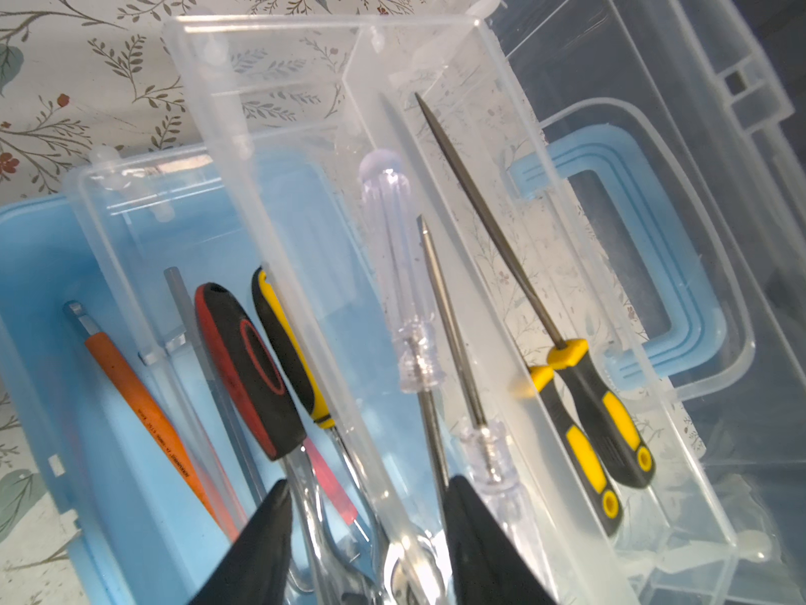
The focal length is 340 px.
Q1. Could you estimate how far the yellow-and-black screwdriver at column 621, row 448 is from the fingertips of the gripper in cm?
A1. The fingertips are 10.5 centimeters from the yellow-and-black screwdriver at column 621, row 448.

